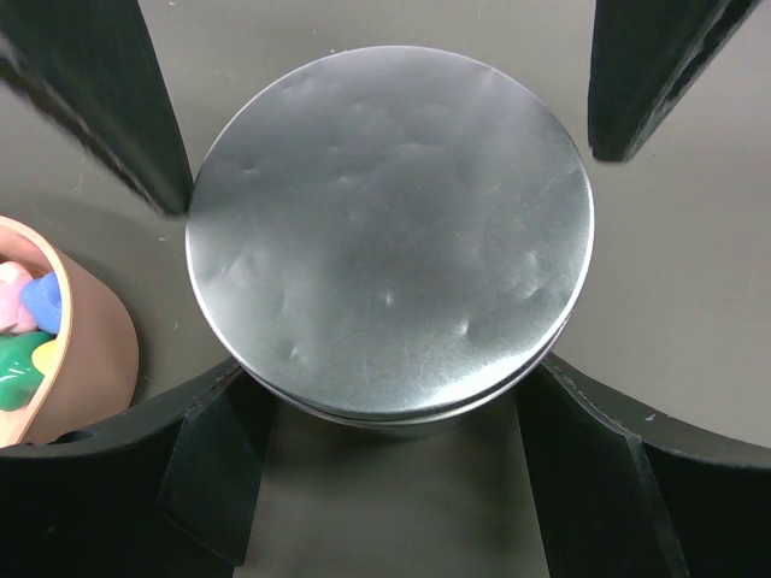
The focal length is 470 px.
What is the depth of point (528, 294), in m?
0.08
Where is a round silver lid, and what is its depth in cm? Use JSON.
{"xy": [392, 222], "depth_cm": 8.9}
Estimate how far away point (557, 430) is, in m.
0.11
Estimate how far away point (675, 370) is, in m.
0.15
